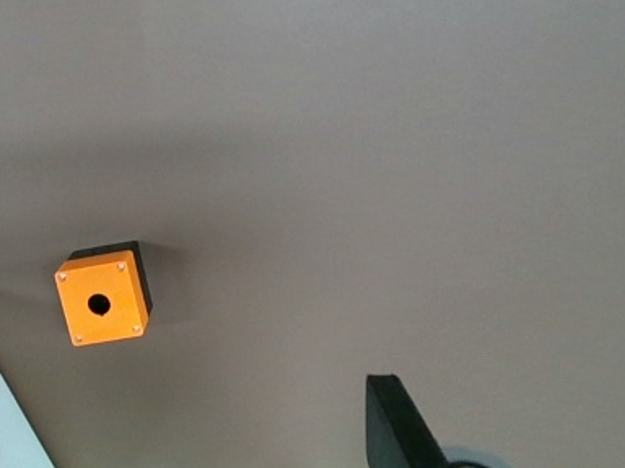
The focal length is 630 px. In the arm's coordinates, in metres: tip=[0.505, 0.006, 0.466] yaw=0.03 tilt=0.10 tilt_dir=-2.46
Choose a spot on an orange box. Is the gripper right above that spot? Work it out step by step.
Orange box: pixel (104, 291)
Going straight down, the gripper lands at: (243, 134)
Offset right in the image ~ -0.129 m
Offset up in the image ~ -0.140 m
Image right, in the arm's axes = (cos(yaw), sin(yaw)) = (cos(0.03), sin(0.03)) = (1.000, 0.030)
Image up, in the arm's axes = (-sin(yaw), cos(yaw)) = (-0.030, 1.000)
Move = offset right * image right + offset up * image up = -0.129 * (1.000, 0.030) + (-0.140) * (-0.030, 1.000) = (-0.125, -0.144) m
Goal = tip + move = (0.505, 0.006) + (-0.125, -0.144) = (0.380, -0.138) m
Length of the move = sqrt((-0.125)**2 + (-0.144)**2) = 0.191 m
Lined up (within 0.02 m)? 0.191 >= 0.02, so no
